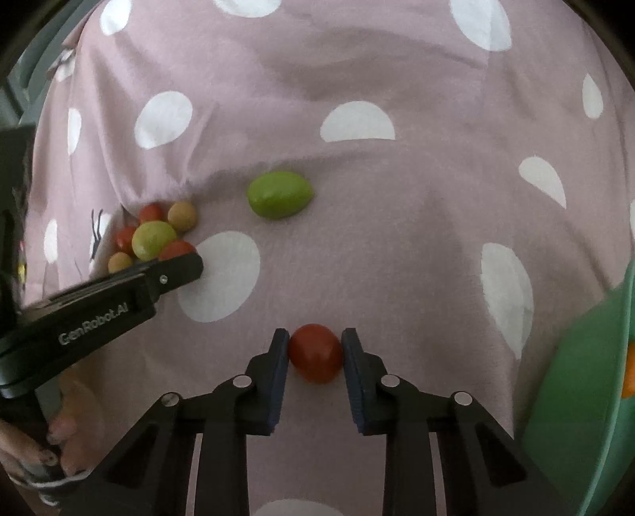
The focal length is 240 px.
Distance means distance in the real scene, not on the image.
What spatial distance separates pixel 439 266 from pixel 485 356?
2.05 inches

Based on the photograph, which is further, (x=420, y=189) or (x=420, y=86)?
(x=420, y=86)

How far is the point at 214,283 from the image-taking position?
0.16 m

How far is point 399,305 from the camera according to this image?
0.415 ft

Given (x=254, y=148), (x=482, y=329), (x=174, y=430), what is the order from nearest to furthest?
(x=174, y=430) → (x=482, y=329) → (x=254, y=148)

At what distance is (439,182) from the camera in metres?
0.13

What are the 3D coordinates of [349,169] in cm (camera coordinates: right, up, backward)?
(2.3, 7.3, -16.4)

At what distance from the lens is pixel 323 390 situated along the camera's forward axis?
117 millimetres

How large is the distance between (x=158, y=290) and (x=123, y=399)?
0.347 feet

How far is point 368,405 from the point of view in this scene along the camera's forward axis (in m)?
0.07

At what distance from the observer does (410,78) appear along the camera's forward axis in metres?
0.15

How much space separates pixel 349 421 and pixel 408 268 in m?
0.09

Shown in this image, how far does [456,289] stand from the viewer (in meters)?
0.11

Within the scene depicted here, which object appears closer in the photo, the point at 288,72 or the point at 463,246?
the point at 463,246

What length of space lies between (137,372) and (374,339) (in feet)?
0.55

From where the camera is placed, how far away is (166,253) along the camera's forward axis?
14.8 centimetres

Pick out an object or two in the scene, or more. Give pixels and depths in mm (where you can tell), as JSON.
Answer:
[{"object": "green bowl", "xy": [587, 397]}, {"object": "lime", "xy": [280, 195], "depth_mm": 155}]

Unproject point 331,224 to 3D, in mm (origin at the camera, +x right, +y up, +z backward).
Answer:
(10, 32, -160)
